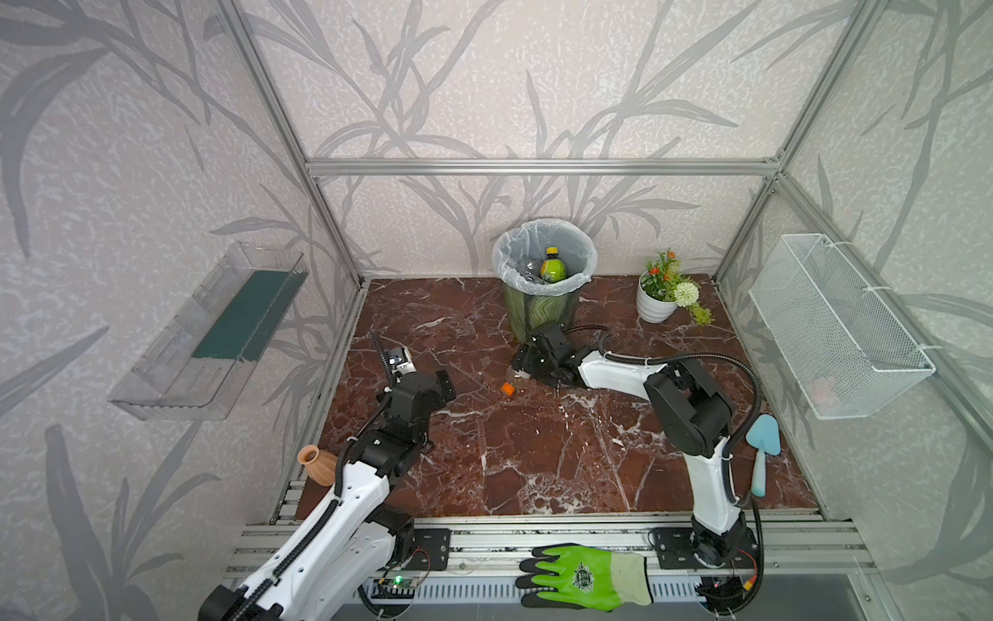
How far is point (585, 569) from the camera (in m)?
0.718
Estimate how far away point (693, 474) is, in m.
0.607
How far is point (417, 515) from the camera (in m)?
0.793
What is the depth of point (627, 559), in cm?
73.0
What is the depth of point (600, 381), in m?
0.688
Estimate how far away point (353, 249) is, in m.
1.177
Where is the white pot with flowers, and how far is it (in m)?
(663, 286), 1.029 m
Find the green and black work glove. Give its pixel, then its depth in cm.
(574, 575), 70.8 cm
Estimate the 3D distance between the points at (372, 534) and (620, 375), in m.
0.481
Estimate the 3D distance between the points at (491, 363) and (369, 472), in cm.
52.1
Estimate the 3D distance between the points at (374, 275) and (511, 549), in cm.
90.6
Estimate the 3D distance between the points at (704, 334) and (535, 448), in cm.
59.0
